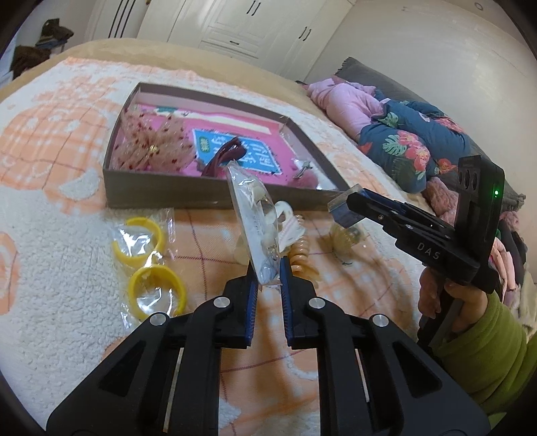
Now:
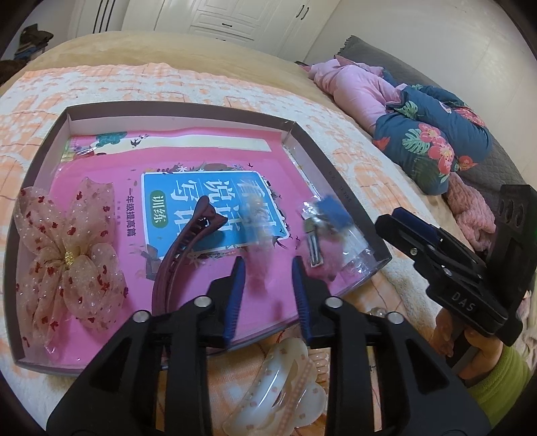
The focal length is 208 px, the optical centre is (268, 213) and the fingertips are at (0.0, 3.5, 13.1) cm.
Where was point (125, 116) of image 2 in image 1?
[177, 97]
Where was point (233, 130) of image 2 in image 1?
[246, 118]
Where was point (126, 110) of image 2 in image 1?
[178, 93]
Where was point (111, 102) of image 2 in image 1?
[169, 86]
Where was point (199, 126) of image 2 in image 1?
[224, 112]
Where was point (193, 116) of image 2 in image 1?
[221, 105]
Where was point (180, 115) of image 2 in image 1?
[213, 103]
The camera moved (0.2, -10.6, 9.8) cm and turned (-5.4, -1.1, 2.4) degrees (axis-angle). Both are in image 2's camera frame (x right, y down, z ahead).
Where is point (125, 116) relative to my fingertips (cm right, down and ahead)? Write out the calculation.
In image 1: (177, 97)
Lens distortion: too large to triangulate
Estimated depth ≈ 16.4 cm
Right of the camera ≈ -15.2 cm
Down from the camera ≈ -10.4 cm
Offset = (right, down, depth) - fingertips = (-15.2, -10.4, 16.4) - (0.0, 3.5, 13.1) = (-15.2, -13.9, 3.3) cm
Between the fingers? no
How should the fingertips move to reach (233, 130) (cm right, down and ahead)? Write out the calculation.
In image 1: (246, 118)
Lens distortion: too large to triangulate
Estimated depth ≈ 24.7 cm
Right of the camera ≈ -4.5 cm
Down from the camera ≈ -10.7 cm
Offset = (right, down, depth) - fingertips = (-4.5, -10.7, 24.7) - (0.0, 3.5, 13.1) = (-4.5, -14.2, 11.6) cm
Between the fingers? no
